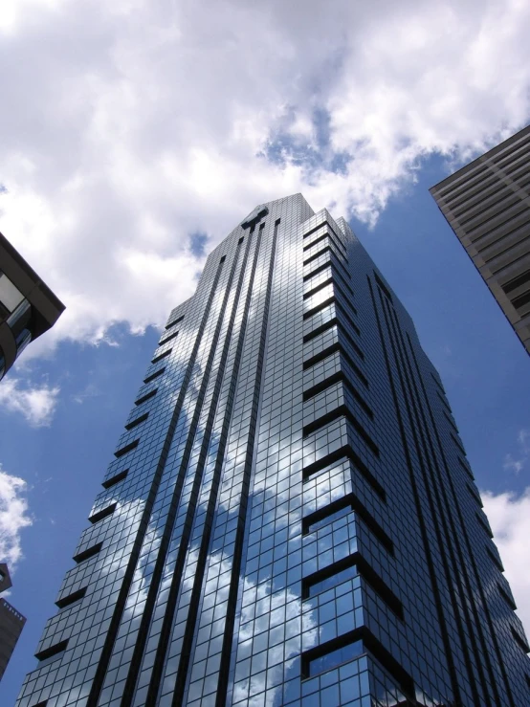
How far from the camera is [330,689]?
4278cm

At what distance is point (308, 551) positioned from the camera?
53875 mm

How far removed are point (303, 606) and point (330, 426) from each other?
805 inches

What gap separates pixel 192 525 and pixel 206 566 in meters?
6.86

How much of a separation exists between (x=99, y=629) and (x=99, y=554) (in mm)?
11520

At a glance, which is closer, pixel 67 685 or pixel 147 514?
pixel 67 685

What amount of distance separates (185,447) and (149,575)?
1863cm

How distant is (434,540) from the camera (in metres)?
72.6

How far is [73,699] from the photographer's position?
185 feet

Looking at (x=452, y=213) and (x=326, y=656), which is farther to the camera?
(x=452, y=213)

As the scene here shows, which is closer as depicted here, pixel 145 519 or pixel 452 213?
pixel 452 213

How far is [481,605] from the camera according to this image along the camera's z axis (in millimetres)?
75375

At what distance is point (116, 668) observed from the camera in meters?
56.4

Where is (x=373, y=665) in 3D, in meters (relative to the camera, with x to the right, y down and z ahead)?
(7.18, 20.61, 43.44)

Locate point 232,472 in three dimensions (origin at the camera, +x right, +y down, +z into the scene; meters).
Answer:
(-3.43, 12.68, 70.25)

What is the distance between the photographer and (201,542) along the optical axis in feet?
211

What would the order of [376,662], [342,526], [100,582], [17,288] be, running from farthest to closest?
[100,582]
[342,526]
[376,662]
[17,288]

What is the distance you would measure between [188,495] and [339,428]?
18831mm

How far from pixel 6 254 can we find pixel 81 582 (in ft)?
159

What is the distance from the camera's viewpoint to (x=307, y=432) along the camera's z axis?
67.8 metres

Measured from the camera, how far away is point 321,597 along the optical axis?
49219 mm

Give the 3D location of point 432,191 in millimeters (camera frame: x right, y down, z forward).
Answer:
(16766, -16145, 65625)

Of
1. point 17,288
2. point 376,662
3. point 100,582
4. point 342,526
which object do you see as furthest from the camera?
point 100,582
